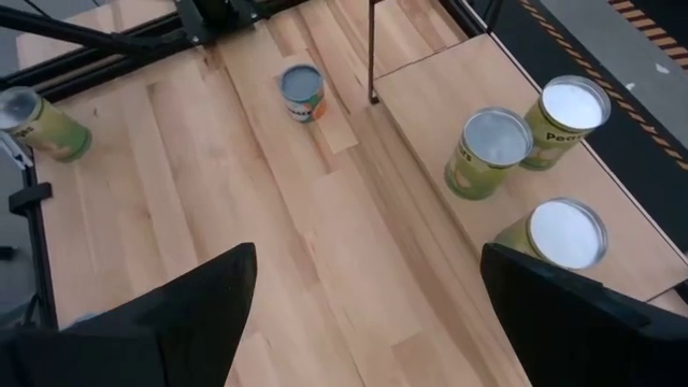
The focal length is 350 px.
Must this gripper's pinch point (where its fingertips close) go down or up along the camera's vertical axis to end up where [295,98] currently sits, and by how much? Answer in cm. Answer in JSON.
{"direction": "up", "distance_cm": 15.8}

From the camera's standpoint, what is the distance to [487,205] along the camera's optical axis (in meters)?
0.431

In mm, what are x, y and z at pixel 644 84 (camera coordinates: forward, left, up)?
(1511, -1312, 489)

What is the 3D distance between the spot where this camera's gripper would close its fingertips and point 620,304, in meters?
0.060

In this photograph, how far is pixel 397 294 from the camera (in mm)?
443

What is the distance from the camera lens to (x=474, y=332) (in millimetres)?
422

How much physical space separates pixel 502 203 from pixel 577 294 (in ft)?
1.281

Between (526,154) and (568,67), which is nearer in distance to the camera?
(526,154)

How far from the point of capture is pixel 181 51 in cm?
61.5

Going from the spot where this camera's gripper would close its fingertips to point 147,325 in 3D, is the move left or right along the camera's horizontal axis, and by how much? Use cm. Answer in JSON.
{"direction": "left", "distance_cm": 4.4}

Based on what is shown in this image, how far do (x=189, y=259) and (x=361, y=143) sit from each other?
292 millimetres

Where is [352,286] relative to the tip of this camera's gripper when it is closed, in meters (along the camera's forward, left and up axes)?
(0.341, -0.002, -0.096)

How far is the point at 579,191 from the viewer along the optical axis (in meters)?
0.430

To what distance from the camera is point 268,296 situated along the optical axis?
45.2 cm

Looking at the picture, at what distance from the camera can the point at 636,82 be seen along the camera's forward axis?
4.979 feet

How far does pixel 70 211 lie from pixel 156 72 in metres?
0.264

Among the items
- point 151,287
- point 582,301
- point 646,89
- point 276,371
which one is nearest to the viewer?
point 582,301

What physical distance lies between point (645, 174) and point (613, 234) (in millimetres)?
1295

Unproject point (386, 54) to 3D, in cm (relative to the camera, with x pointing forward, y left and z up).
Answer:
(58.4, -7.4, 23.8)

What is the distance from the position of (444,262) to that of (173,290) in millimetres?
421

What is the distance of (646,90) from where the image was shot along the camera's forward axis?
149.9cm

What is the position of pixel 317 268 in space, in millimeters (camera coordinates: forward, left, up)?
(461, 32, -93)

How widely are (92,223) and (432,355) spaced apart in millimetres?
501

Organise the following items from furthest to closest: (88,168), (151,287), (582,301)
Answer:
1. (88,168)
2. (151,287)
3. (582,301)

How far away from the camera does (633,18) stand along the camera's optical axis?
1648 millimetres

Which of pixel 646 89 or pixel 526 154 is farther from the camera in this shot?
pixel 646 89

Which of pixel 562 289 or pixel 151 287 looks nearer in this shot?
pixel 562 289
